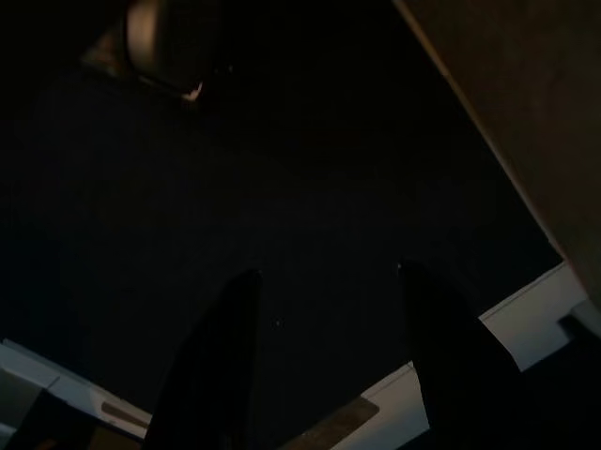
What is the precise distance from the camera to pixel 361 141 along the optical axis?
63.7 centimetres

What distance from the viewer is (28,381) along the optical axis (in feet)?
2.766

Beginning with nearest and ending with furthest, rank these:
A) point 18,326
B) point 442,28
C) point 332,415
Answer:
1. point 442,28
2. point 18,326
3. point 332,415

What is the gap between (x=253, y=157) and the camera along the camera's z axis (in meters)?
0.638

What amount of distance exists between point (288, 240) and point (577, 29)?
1.771 feet

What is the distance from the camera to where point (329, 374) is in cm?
89.2

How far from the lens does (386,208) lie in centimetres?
70.1

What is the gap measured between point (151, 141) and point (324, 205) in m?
0.314

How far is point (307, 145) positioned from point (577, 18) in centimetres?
43.2

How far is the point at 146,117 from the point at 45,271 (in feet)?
1.240

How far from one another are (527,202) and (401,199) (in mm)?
250

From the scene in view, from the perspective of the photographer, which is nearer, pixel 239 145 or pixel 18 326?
pixel 239 145

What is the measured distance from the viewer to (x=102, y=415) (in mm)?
910

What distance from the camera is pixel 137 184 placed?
25.60 inches

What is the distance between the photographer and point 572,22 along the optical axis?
0.241 meters

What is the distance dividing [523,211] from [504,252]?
0.096 m

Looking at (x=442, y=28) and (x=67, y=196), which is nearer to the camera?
(x=442, y=28)

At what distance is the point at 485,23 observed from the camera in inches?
13.13

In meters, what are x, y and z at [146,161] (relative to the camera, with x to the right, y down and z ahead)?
(-0.262, -0.100, 0.633)

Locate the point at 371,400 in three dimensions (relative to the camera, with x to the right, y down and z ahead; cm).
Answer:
(17.2, 45.3, 94.7)

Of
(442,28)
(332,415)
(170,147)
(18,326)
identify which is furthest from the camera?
(332,415)

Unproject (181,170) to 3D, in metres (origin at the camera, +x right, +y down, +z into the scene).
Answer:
(-0.207, -0.087, 0.642)

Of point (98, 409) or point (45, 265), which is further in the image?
point (98, 409)
